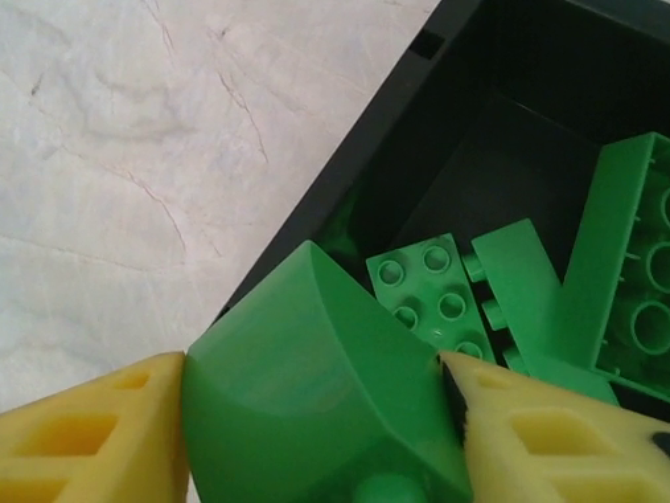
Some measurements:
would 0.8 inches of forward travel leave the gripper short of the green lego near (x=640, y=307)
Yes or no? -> Yes
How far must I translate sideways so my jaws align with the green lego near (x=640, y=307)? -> That's 3.3 inches to the right.
